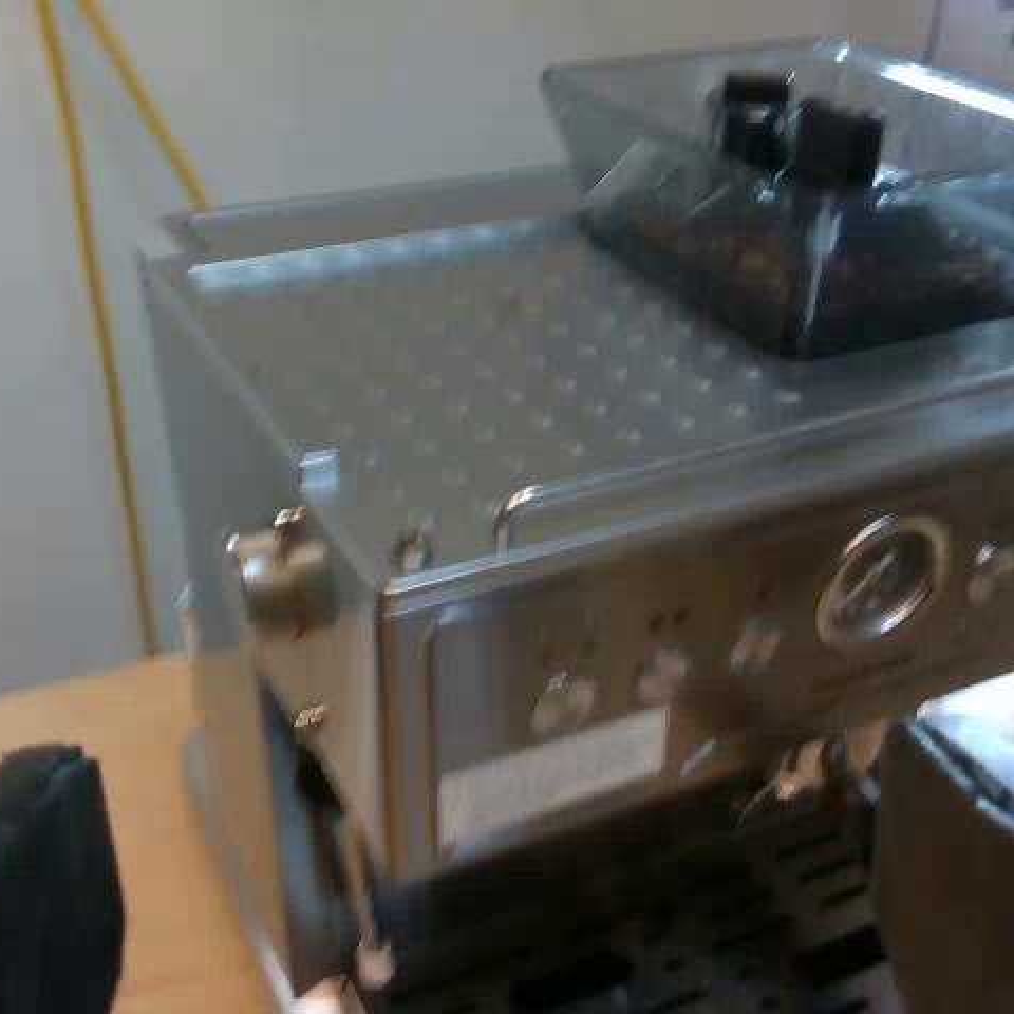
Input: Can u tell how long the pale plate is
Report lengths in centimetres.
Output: 6.5 cm
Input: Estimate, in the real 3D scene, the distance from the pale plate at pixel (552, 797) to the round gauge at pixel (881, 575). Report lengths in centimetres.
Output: 10.9 cm
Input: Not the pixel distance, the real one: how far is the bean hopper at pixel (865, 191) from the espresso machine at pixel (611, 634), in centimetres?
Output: 14.4 cm
